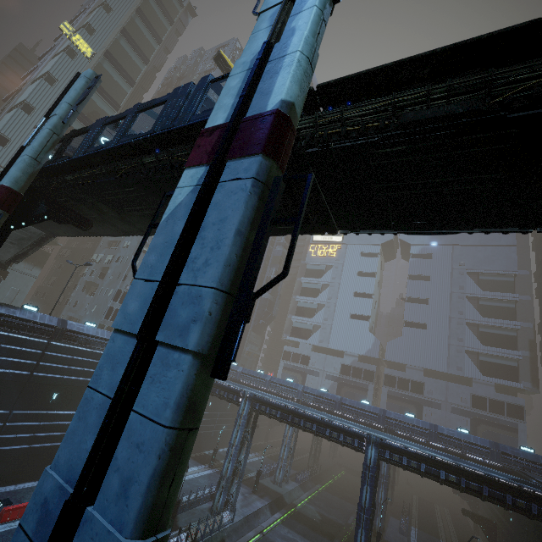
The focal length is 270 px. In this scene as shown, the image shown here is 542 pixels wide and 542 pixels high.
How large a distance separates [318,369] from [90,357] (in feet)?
172

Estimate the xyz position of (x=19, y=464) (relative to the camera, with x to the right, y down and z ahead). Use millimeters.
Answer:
(-22209, 17115, 23969)

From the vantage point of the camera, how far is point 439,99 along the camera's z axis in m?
5.43

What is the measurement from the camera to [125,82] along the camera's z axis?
46656 mm

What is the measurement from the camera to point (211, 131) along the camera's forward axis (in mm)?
5809

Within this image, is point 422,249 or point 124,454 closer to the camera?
point 124,454

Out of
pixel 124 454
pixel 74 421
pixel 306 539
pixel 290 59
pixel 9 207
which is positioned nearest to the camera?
pixel 124 454

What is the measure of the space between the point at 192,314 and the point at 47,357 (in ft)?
97.8

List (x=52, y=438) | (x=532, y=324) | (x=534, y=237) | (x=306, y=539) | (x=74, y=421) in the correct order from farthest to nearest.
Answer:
1. (x=534, y=237)
2. (x=532, y=324)
3. (x=306, y=539)
4. (x=52, y=438)
5. (x=74, y=421)

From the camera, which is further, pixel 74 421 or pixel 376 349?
pixel 376 349

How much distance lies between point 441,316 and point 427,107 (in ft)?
221

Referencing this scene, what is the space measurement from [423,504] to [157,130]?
70.2 meters

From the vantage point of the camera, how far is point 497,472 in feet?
72.7

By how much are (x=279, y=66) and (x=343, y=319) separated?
6960 centimetres

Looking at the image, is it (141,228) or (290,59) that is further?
(141,228)

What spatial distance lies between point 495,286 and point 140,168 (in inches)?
2900

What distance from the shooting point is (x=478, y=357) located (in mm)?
55562

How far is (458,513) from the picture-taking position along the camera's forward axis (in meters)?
50.1

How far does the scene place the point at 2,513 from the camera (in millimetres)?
19406

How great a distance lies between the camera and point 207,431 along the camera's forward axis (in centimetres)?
4491

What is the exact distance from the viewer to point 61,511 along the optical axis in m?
3.26

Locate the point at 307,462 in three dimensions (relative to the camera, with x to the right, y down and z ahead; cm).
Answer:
(746, 3884, 5488)

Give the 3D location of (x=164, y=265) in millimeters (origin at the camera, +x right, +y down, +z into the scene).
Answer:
(-1809, -94, 4613)
